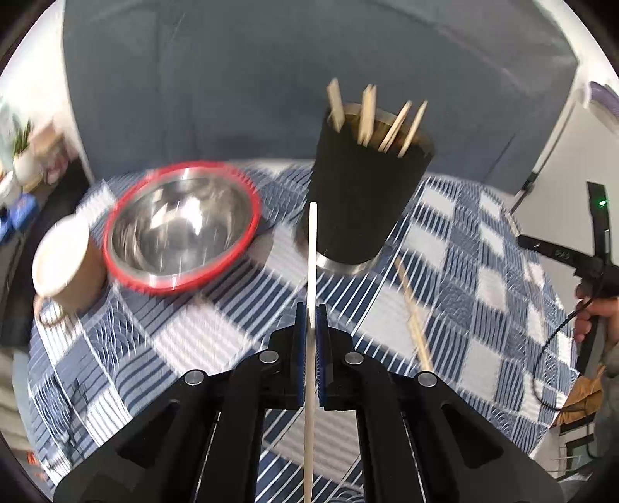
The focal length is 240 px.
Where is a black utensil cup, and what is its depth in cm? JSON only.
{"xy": [362, 187], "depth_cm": 19.1}
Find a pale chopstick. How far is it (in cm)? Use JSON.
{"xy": [422, 109], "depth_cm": 20.3}
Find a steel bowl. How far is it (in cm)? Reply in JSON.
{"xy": [179, 228], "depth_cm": 26.1}
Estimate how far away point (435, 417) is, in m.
0.046
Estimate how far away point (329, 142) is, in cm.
18.5
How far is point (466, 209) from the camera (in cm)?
43.7
